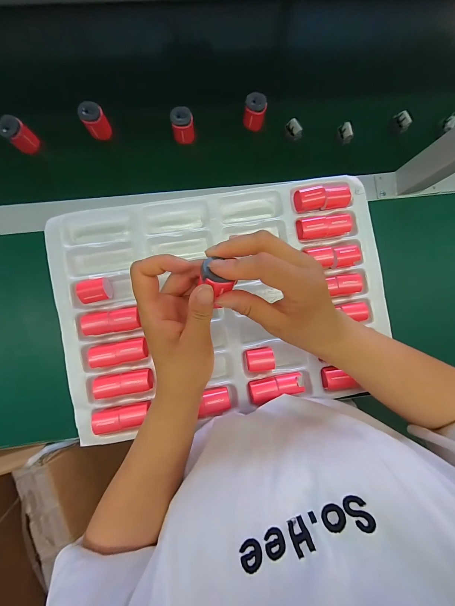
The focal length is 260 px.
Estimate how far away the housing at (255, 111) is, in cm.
38.2
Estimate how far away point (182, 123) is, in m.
0.36
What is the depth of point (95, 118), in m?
0.35
